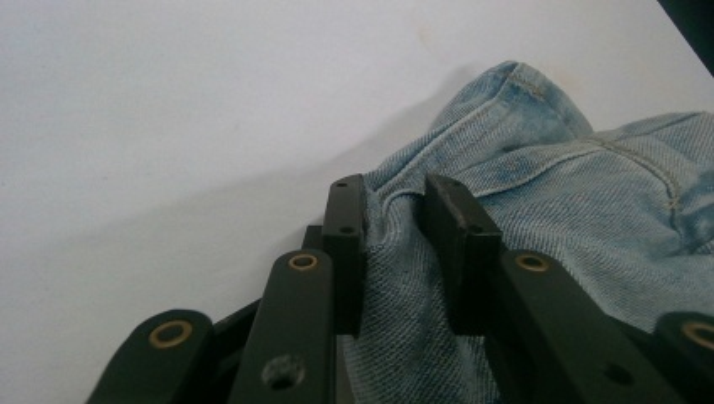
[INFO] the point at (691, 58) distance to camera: 32.5 centimetres.
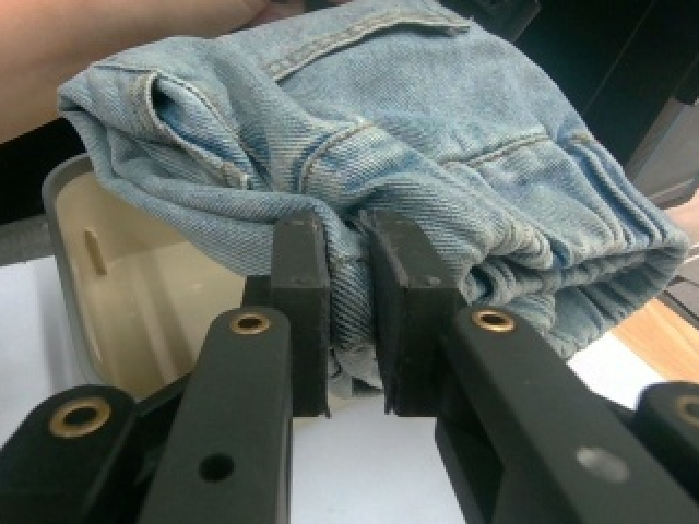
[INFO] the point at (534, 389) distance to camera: 6.2 centimetres.
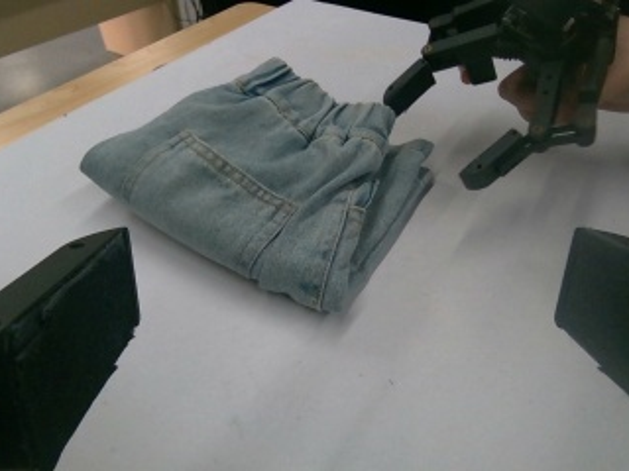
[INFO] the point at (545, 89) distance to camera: 24.6 centimetres.
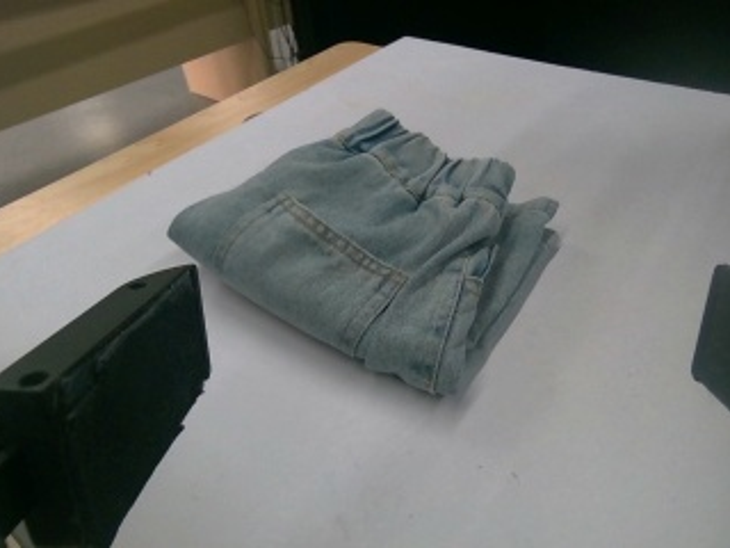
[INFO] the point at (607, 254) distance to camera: 31.7 centimetres.
